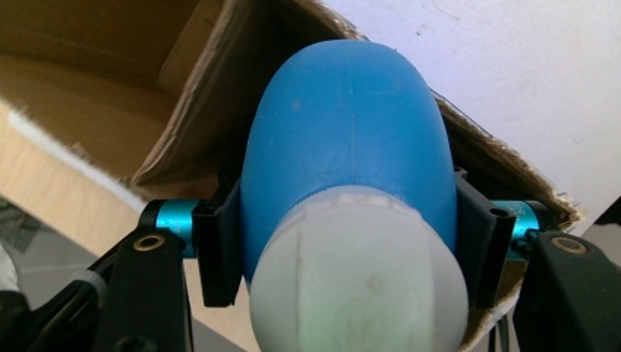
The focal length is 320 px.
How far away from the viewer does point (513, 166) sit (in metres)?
0.12

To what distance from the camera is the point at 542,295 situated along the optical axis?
2.56 inches

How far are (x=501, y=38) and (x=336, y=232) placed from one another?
27.4 cm

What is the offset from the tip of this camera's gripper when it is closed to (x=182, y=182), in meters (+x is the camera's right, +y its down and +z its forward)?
(-0.072, -0.004, 0.040)

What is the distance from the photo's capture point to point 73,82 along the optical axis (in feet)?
0.56

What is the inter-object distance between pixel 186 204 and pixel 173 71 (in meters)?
0.23

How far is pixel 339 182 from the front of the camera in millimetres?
76

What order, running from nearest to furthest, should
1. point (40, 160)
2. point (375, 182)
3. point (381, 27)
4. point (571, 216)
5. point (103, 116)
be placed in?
1. point (375, 182)
2. point (571, 216)
3. point (103, 116)
4. point (381, 27)
5. point (40, 160)

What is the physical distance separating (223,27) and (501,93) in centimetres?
24.2

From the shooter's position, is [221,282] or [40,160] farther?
[40,160]

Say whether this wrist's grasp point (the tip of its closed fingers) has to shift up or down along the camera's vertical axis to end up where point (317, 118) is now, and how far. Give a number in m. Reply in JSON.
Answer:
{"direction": "up", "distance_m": 0.022}

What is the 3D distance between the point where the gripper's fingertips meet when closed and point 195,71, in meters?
0.07

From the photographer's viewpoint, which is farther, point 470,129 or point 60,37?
point 60,37

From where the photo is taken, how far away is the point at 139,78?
0.26m

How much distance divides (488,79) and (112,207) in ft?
1.23

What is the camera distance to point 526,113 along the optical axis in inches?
10.42

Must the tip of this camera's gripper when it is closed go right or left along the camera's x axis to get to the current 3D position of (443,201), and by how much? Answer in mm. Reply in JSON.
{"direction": "right", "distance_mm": 25}

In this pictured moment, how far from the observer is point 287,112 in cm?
8.6

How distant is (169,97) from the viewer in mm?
262

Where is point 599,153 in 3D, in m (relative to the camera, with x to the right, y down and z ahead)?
(0.244, -0.019, 0.266)

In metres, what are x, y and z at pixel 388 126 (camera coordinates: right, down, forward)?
(0.020, -0.013, 0.081)

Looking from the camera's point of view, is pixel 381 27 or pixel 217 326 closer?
pixel 381 27

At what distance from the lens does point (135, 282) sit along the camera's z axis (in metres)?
0.06

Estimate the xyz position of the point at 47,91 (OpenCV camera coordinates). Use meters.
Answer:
(-0.122, -0.039, 0.146)

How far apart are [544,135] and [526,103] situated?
0.03 m

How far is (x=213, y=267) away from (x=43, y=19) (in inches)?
6.66

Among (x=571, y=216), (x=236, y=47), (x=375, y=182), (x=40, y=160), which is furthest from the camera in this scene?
(x=40, y=160)
